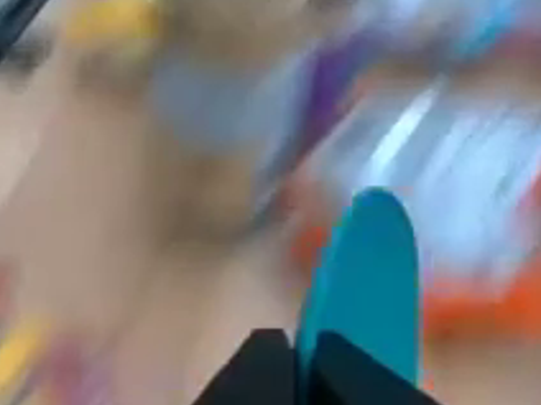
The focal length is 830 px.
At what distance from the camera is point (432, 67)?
0.47m

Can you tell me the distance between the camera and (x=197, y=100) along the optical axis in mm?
297

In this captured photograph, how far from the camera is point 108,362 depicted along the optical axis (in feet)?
0.95

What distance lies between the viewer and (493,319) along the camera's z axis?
0.34 metres

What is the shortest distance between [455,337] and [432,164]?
0.07 m

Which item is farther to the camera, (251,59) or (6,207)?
(6,207)

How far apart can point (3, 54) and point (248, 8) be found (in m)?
0.20

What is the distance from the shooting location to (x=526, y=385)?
1.023ft

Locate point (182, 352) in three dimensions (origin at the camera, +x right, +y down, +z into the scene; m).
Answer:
(-0.033, 0.055, 0.300)

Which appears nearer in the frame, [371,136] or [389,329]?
[389,329]

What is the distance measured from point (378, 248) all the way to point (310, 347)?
3.7 cm

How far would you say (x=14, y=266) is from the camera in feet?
1.05

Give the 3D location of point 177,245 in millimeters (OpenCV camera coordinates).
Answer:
(-39, 18, 344)

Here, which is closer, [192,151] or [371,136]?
[192,151]

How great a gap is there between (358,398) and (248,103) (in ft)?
0.72

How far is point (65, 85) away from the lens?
423mm

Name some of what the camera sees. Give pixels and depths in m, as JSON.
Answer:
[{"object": "thin teal utensil", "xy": [363, 296], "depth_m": 0.128}]

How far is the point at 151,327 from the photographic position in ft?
1.01
